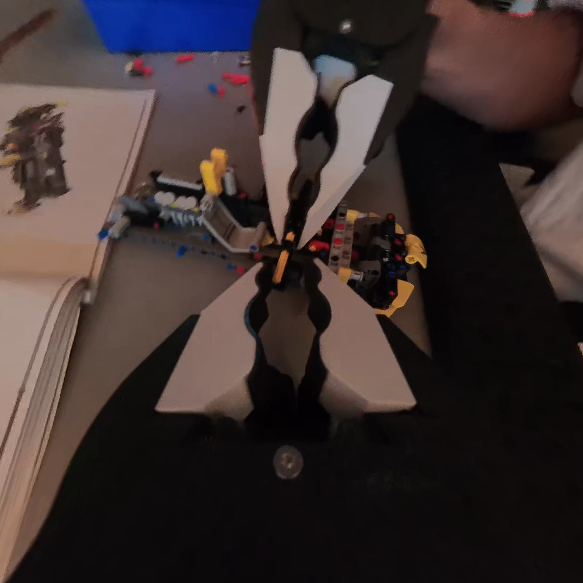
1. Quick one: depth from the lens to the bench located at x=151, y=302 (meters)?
0.180
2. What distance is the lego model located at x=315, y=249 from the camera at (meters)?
0.173
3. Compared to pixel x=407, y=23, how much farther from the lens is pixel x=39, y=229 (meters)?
0.075
